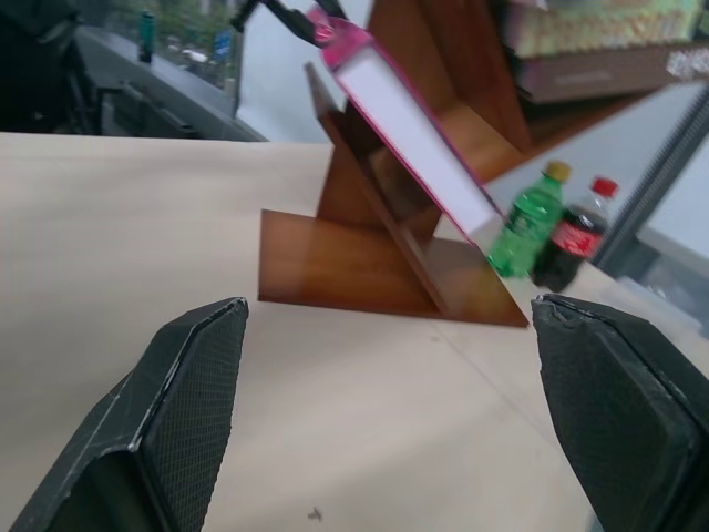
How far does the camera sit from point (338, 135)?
38.1cm

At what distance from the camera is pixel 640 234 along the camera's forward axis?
820 mm

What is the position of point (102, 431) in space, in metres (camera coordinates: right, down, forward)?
(-0.034, 0.023, 0.060)

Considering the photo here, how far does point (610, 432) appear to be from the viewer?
2.76 inches

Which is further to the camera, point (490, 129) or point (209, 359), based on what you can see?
point (490, 129)

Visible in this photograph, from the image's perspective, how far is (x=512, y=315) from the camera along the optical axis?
49.0 centimetres

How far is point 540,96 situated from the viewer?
31.9cm

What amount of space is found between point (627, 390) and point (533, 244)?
50.7cm

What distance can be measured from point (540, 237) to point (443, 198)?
0.955ft

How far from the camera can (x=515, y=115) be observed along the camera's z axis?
357mm

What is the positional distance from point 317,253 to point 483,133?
20.5 cm

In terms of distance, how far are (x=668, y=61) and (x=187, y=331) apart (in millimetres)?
402

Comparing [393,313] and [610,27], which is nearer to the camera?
[610,27]

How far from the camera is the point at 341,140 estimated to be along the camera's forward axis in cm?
38.3

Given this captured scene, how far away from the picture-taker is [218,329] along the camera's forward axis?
0.085m

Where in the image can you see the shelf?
[388, 267]

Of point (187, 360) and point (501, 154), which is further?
point (501, 154)

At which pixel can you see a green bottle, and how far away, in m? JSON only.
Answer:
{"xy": [526, 227], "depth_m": 0.528}

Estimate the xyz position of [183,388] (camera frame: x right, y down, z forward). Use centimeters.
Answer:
(-2.5, 1.9, 6.8)
